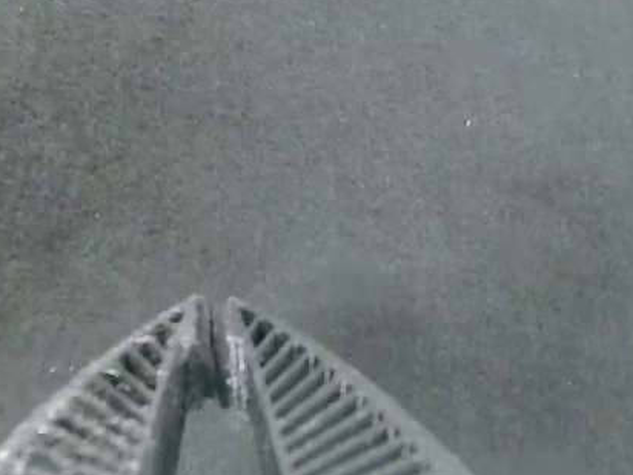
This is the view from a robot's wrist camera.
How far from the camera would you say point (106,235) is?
About 18.5 cm
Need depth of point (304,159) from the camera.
About 20.6 cm
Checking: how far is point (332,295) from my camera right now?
About 19.2 cm
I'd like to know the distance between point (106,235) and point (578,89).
About 16.0 cm
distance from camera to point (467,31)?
About 23.8 cm
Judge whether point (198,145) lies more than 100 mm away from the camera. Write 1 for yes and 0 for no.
1
